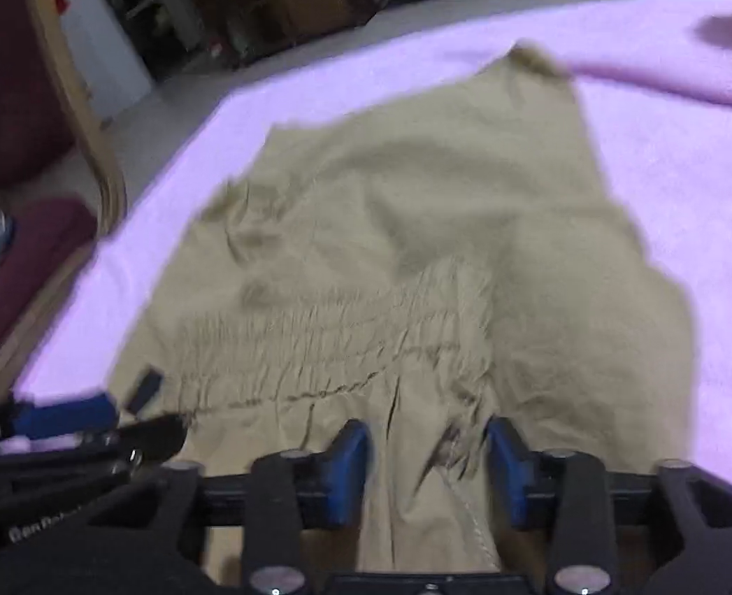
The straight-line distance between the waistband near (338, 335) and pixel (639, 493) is 129 mm.
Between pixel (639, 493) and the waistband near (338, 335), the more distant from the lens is the waistband near (338, 335).
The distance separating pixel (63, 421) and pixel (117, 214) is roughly 364 mm.
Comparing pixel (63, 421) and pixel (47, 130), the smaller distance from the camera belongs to pixel (63, 421).
